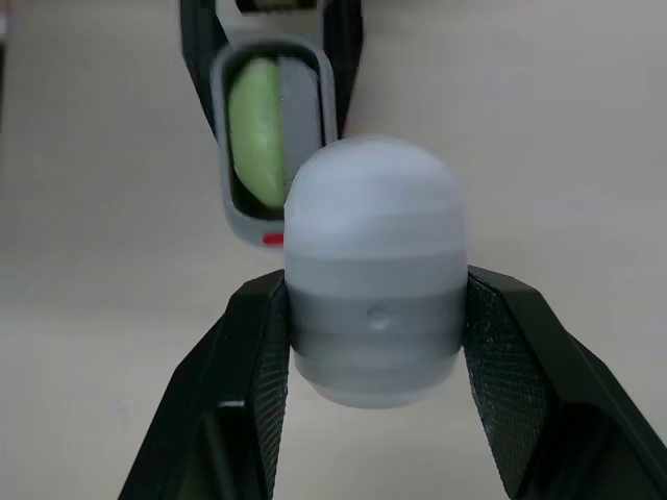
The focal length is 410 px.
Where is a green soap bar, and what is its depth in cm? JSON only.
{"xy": [255, 106], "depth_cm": 12.4}
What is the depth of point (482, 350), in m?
0.082
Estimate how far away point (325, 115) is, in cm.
12.9
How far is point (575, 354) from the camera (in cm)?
6.2
